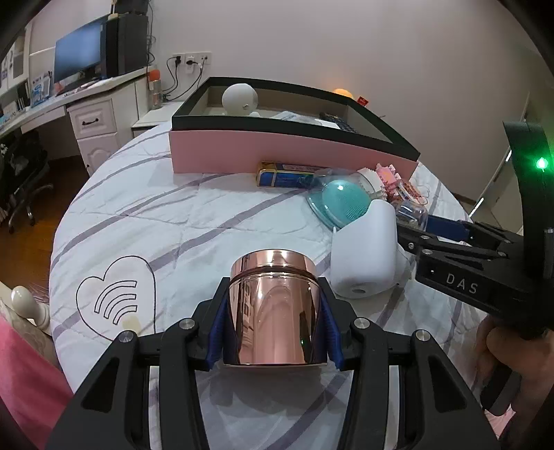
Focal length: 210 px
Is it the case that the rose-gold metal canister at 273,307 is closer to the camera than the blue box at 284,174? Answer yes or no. yes
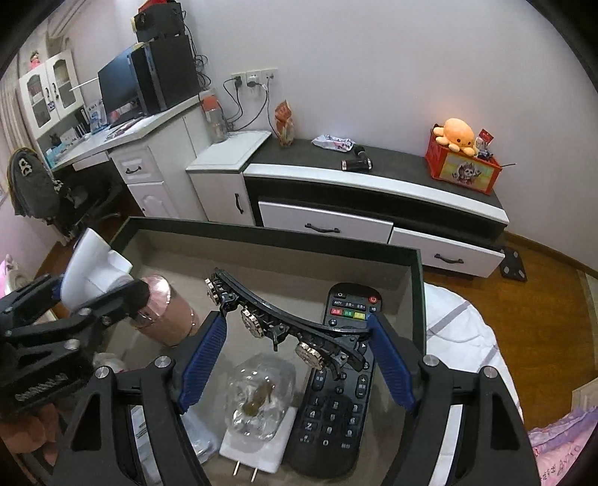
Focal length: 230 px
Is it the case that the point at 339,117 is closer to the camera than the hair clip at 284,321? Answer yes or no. no
